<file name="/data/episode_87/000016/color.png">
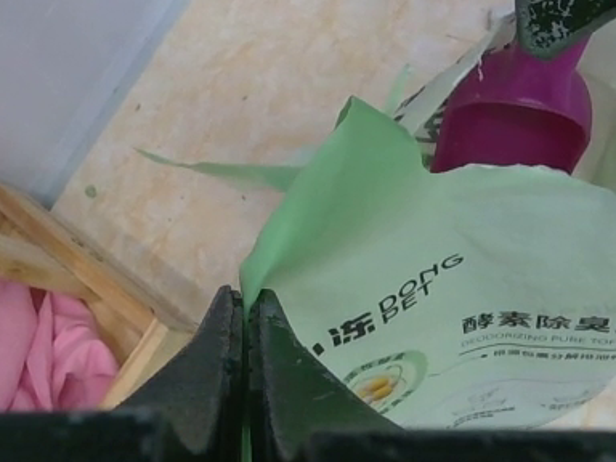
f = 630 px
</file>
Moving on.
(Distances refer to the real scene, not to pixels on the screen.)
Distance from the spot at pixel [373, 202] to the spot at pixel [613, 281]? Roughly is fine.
About 4 in.
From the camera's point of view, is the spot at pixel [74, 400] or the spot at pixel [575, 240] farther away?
The spot at pixel [74, 400].
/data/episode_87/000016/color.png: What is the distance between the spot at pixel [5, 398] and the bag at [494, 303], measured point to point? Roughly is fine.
About 15 in.
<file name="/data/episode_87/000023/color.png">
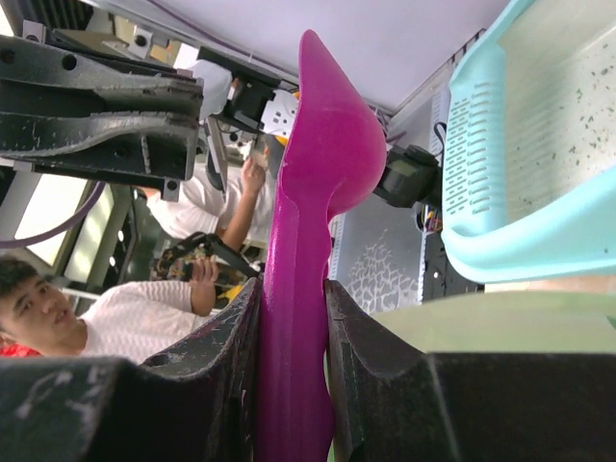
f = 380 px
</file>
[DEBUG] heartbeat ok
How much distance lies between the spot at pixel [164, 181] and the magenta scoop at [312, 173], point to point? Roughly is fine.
About 5 in.
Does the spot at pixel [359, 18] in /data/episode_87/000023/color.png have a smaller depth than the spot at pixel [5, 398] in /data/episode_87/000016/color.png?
No.
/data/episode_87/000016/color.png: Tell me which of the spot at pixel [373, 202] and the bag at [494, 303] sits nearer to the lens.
The spot at pixel [373, 202].
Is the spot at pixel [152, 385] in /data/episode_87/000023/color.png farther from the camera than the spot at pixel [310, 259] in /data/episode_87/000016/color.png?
No.
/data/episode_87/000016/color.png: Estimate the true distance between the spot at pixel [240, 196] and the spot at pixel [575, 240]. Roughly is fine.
About 13 in.
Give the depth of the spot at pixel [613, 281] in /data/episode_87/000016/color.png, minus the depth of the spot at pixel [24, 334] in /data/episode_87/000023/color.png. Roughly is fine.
-35 in.
